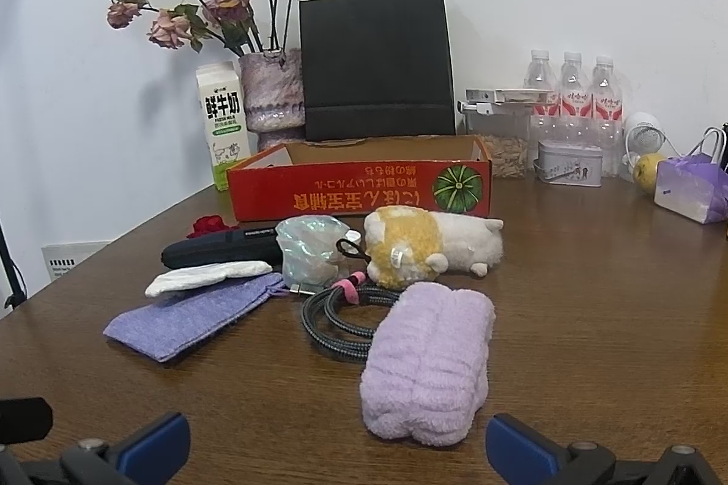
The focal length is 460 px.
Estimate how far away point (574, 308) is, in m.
0.319
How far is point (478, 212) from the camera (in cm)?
50.8
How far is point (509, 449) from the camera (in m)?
0.113
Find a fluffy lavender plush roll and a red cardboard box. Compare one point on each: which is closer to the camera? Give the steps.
Fluffy lavender plush roll: at (424, 380), depth: about 20.2 cm
Red cardboard box: at (434, 173), depth: about 49.6 cm
Depths: 20.2 < 49.6
Answer: fluffy lavender plush roll
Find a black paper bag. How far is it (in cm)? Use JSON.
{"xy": [376, 52], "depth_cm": 65.4}
